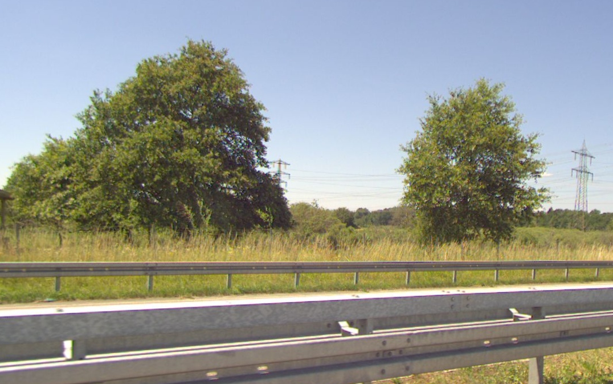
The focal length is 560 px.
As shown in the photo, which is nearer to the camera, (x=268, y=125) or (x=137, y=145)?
(x=137, y=145)

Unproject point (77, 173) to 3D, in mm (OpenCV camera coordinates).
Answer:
(-13867, -1044, 34724)

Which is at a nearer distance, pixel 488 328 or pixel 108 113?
pixel 488 328

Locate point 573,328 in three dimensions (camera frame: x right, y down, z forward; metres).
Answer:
(2.48, 1.21, 5.06)

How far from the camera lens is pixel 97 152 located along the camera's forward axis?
1323 inches

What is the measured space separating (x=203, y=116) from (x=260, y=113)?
4.50m

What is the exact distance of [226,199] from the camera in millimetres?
34127

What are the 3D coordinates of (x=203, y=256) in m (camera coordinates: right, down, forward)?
(-2.99, 1.82, 16.34)

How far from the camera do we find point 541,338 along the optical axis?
4730mm

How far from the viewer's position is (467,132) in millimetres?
29816

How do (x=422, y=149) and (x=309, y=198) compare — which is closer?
(x=422, y=149)

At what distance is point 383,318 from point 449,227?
26842 mm

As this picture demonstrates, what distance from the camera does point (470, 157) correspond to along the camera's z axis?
30374 mm

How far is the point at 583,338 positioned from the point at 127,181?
30.2m

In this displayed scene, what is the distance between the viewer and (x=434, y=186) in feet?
95.7

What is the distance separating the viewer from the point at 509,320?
5328 millimetres

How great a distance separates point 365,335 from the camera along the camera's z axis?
3.72 metres

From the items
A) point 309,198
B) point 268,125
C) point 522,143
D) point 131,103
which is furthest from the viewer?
point 309,198

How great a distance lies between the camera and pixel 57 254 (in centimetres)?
1474

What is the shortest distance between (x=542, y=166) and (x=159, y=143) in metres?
21.5

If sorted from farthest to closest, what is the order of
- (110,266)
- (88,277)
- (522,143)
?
(522,143) → (88,277) → (110,266)

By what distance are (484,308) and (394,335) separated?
1.86 metres

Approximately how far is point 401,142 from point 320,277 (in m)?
19.4
